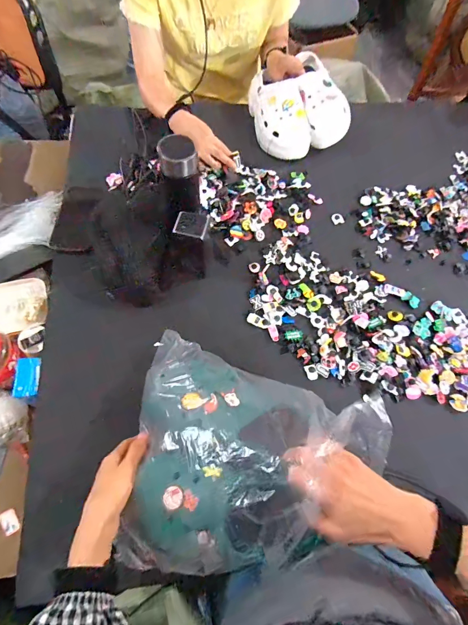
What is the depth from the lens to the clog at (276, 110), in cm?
76.6
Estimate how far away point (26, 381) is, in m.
0.544
